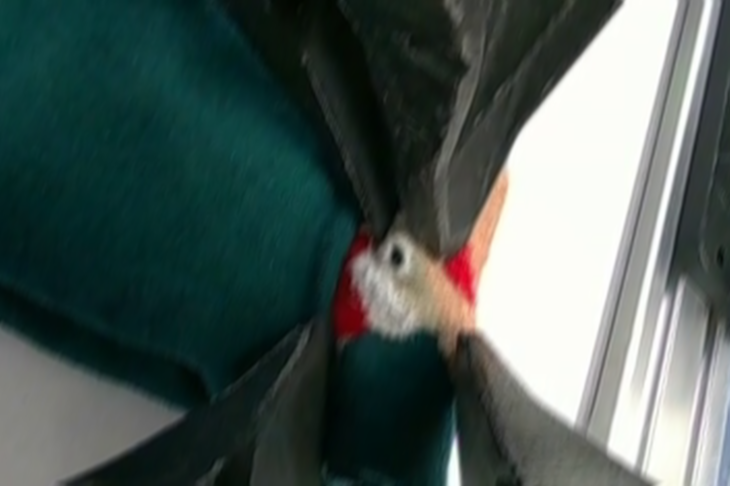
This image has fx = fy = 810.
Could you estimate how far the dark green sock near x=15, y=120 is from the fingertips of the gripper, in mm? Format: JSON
{"result_mm": 74}
